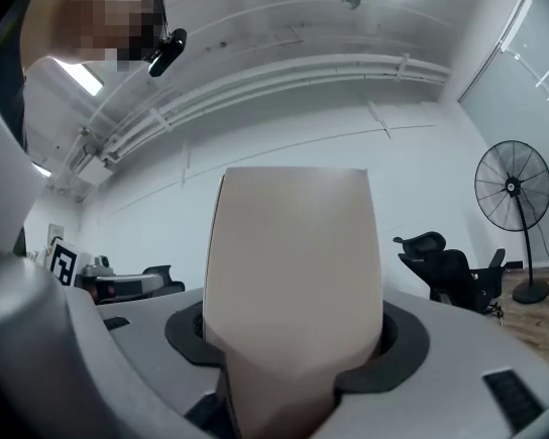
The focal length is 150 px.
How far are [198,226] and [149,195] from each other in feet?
3.316

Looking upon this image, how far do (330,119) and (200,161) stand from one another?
1646 millimetres

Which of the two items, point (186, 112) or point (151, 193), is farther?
point (151, 193)

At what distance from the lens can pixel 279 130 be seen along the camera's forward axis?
1579 mm

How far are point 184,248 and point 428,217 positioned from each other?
2.459m

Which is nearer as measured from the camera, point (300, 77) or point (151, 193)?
point (300, 77)

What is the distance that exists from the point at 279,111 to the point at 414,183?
1.768 meters

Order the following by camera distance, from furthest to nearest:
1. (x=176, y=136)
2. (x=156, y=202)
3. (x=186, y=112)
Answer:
(x=176, y=136) → (x=156, y=202) → (x=186, y=112)

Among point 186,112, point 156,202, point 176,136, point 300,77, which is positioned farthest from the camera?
point 176,136

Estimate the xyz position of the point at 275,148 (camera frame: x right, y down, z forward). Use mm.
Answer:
(-3, -743, 1502)

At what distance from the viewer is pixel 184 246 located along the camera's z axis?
1.490 m

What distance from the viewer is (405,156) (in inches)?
47.26

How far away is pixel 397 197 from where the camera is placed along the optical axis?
1.155 meters

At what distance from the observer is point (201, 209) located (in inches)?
60.34

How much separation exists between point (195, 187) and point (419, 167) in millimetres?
2475

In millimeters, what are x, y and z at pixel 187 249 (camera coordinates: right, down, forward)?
(-901, 319, 1475)

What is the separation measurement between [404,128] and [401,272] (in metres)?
1.646

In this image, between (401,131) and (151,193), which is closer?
(401,131)

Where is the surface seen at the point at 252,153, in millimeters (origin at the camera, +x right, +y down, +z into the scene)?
(-241, -699, 1541)

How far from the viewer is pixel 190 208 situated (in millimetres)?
1565

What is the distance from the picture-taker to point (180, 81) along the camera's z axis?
1.106m

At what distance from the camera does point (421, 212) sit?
3.508 ft

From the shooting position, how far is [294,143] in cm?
147.2
